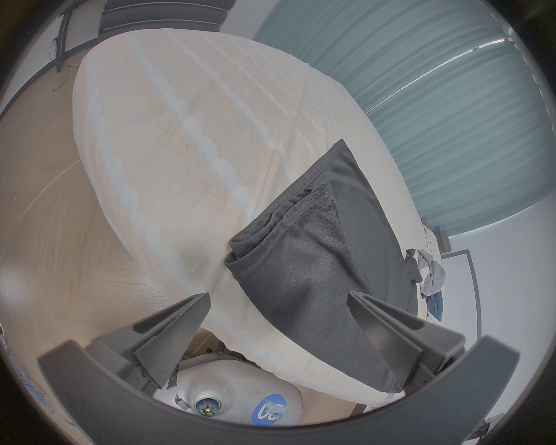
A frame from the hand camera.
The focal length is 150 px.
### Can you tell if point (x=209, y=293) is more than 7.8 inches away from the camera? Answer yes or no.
no

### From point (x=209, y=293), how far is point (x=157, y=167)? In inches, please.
4.1

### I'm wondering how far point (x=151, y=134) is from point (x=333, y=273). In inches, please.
8.7

